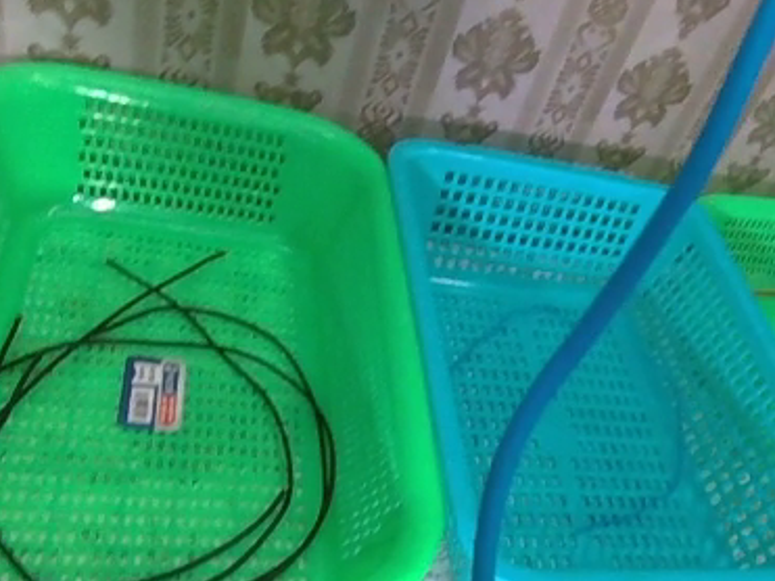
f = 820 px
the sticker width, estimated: 3 cm
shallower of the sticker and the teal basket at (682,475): The sticker
